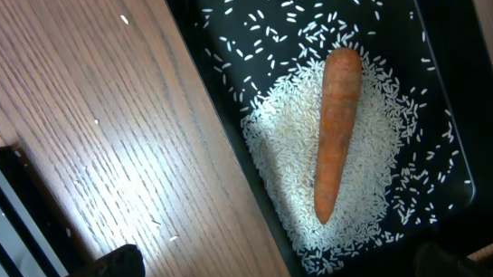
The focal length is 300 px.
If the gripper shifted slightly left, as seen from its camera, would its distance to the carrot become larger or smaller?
larger

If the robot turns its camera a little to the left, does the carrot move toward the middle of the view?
no

